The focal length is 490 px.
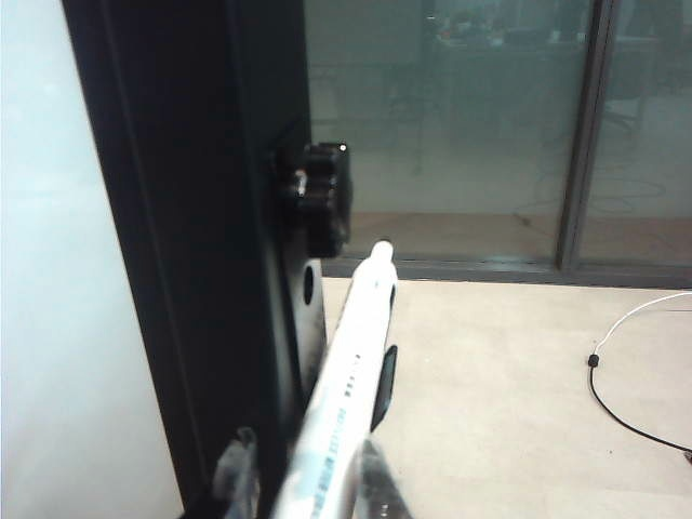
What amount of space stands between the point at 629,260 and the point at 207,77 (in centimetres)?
196.3

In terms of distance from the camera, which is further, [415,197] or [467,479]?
[415,197]

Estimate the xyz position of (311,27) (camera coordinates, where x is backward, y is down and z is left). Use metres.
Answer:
(-1.569, -0.732, 0.128)

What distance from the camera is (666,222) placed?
1.691 meters

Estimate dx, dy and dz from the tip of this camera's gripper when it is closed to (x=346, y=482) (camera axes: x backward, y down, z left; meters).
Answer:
(-0.001, 0.007, -0.008)

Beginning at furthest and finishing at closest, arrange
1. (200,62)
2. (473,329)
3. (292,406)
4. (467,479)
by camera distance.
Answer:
1. (473,329)
2. (467,479)
3. (292,406)
4. (200,62)

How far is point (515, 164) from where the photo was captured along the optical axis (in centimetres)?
166.8

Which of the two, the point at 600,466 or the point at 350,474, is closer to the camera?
the point at 350,474

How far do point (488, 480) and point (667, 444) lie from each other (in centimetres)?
44.9

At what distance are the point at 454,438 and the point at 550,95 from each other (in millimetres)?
1095

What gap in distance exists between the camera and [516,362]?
4.584ft

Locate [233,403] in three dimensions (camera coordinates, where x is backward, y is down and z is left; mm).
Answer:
(-107, 32, 26)

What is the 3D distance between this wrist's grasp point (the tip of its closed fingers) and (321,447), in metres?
0.007

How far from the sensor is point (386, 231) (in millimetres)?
1833

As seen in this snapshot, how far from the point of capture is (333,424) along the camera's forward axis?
10.7 centimetres

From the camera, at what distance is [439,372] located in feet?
4.464

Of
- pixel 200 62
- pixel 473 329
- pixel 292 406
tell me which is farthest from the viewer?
pixel 473 329

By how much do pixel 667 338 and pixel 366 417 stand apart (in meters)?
1.687

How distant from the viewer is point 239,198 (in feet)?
0.274

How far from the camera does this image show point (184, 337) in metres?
0.101

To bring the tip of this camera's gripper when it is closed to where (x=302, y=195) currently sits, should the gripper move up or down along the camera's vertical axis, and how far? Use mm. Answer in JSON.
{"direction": "up", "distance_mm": 49}

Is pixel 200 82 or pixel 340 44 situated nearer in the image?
pixel 200 82

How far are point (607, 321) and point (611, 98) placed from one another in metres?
0.700

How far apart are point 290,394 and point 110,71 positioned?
71 millimetres

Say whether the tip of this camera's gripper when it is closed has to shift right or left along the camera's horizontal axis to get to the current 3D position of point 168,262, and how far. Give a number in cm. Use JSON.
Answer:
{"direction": "left", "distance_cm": 2.6}

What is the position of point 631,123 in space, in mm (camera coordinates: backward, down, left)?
(-1564, -425, -885)

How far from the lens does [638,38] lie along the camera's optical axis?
1.462m
